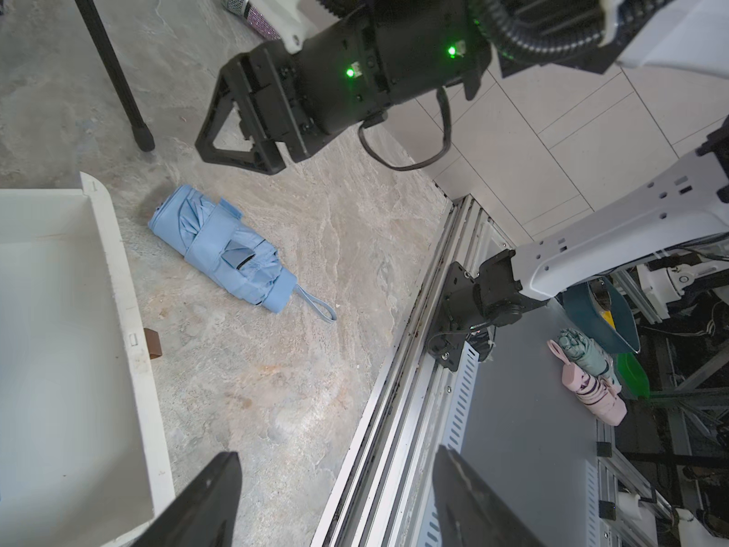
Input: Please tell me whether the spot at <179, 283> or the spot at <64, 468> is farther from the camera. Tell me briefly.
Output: The spot at <179, 283> is the more distant one.
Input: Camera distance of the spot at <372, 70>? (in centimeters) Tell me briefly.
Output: Depth: 21 cm.
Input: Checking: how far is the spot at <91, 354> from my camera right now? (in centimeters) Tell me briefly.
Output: I'd say 25 cm.
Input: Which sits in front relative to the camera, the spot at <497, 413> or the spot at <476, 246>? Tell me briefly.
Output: The spot at <497, 413>, it seems.
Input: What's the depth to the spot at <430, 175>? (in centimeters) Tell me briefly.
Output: 74 cm or so.
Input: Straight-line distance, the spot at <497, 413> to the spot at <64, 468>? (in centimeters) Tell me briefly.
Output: Straight line: 57 cm.
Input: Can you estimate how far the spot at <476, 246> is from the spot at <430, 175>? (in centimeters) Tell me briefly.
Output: It's about 19 cm.
